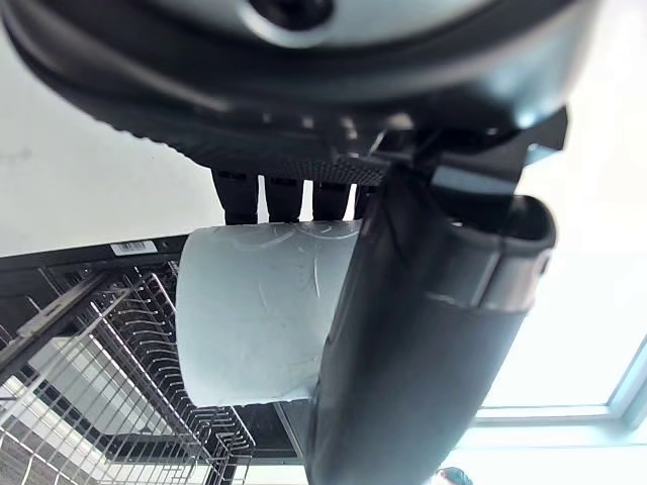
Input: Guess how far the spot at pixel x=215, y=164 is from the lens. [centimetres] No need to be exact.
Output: Estimated at 9 centimetres.
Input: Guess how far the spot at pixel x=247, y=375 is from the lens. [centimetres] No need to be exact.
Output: Estimated at 10 centimetres.
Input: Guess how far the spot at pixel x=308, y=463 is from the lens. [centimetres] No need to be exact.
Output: Estimated at 9 centimetres.
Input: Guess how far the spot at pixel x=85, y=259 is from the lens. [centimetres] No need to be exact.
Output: Estimated at 44 centimetres.
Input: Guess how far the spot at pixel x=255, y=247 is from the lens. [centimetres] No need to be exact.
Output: Estimated at 11 centimetres.
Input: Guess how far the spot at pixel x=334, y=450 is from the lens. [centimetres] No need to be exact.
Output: Estimated at 7 centimetres.
